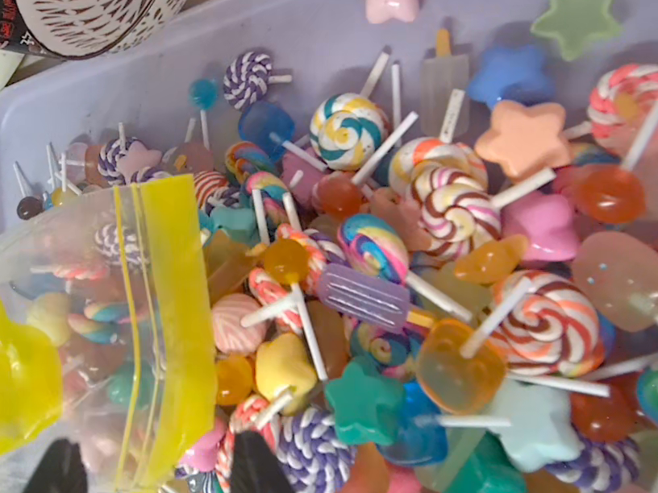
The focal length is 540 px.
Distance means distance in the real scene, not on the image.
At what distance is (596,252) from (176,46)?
0.188 meters

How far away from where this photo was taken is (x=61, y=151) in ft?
0.985

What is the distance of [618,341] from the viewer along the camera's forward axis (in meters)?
0.196

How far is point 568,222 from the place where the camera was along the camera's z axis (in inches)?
7.63

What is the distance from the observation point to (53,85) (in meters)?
0.300

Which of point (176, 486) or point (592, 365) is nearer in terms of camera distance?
point (592, 365)

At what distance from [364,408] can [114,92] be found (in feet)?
0.656

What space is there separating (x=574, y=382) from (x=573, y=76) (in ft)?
0.288

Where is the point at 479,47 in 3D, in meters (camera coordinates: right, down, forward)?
(0.050, -0.067, 0.211)

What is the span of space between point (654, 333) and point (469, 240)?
0.051 meters

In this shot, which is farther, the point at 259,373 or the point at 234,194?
the point at 234,194

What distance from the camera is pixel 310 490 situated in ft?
0.649

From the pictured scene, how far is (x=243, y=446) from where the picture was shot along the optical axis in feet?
0.310

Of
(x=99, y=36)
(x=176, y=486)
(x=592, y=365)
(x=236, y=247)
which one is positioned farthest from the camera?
(x=176, y=486)

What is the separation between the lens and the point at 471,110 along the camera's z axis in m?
0.214

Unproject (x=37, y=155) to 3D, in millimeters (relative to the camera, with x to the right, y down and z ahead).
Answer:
(-186, -52, 311)

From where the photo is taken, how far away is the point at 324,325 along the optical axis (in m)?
0.203

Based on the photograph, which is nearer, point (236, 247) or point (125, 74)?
point (236, 247)

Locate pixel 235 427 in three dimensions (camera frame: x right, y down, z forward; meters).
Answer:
(-0.036, 0.060, 0.206)

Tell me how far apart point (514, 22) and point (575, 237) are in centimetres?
7.0

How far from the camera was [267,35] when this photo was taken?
240mm

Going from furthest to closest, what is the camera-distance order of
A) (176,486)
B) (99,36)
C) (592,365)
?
(176,486) > (99,36) > (592,365)

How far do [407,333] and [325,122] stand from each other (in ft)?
0.255
